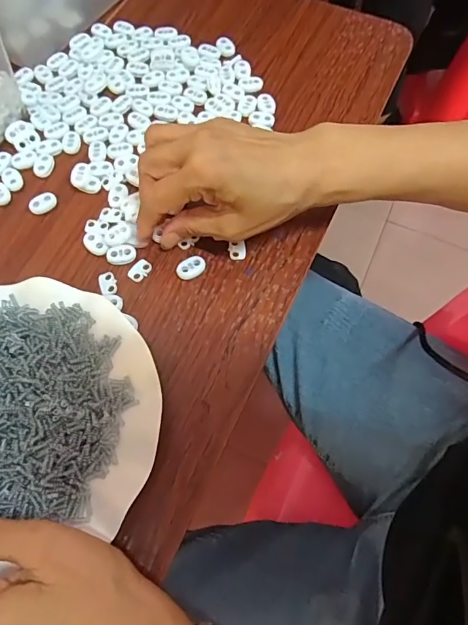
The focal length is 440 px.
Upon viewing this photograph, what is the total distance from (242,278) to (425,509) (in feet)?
0.78

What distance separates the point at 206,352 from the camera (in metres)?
0.31

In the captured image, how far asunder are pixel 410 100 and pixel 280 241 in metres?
0.83

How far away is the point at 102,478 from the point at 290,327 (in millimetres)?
269

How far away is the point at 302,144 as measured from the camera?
0.972 ft

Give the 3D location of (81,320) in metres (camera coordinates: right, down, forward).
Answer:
(-0.105, 0.005, 0.295)

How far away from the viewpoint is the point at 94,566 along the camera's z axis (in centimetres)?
20.4

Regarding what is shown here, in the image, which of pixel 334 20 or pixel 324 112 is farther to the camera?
pixel 334 20

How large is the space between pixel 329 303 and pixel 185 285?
201 mm

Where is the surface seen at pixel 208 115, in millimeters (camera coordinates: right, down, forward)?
(-23, -174, 392)

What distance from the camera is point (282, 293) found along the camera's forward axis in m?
0.33

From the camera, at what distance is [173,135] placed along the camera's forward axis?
30.4cm

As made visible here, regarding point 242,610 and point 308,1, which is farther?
point 308,1

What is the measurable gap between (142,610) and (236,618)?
183 millimetres

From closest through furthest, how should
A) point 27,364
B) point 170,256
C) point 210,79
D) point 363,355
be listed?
point 27,364 → point 170,256 → point 210,79 → point 363,355

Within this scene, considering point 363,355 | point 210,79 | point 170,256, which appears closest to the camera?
point 170,256

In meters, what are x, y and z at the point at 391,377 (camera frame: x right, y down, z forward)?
(0.154, 0.064, 0.439)

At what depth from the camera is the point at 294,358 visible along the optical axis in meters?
0.47

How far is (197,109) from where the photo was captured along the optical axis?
0.40m

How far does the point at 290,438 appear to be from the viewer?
0.51 metres

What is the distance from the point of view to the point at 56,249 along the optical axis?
0.34 meters

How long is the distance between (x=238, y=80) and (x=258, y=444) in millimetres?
562

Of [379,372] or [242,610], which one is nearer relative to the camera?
[242,610]
